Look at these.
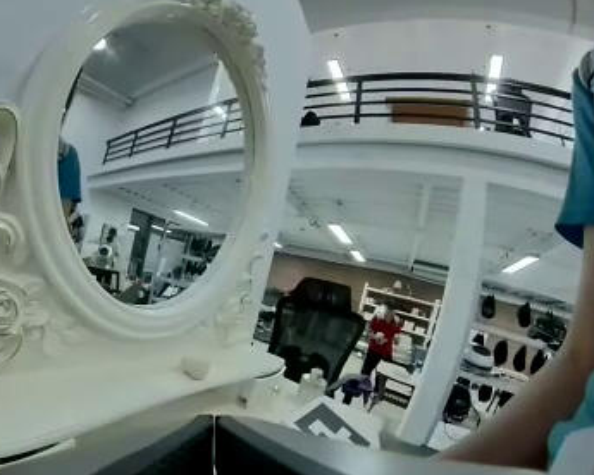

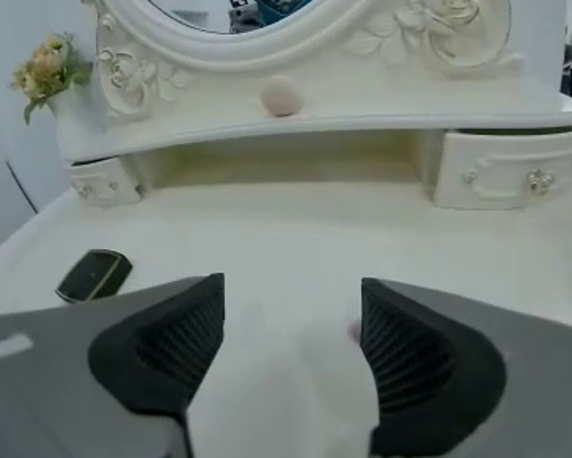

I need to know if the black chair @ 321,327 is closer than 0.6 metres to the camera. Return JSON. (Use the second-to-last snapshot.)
{"result": false}
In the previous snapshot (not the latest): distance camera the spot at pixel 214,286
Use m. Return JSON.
{"result_m": 0.543}
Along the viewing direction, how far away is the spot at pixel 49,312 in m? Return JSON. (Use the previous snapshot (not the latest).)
{"result_m": 0.219}
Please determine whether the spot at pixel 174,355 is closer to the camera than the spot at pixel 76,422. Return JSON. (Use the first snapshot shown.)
{"result": false}
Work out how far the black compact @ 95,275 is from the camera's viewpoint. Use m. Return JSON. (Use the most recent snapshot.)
{"result_m": 0.199}
